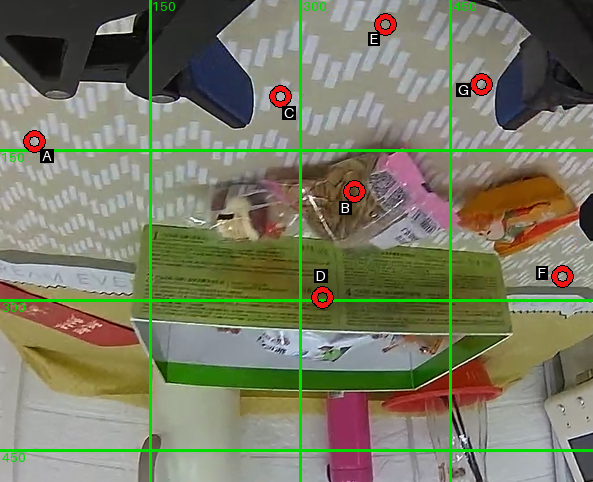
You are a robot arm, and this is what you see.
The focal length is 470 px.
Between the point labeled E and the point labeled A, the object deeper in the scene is the point labeled A.
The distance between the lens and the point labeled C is 22.2 cm.
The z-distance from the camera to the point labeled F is 40.7 cm.
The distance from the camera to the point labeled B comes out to 25.0 cm.
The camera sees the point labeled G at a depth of 20.9 cm.
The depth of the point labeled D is 32.2 cm.
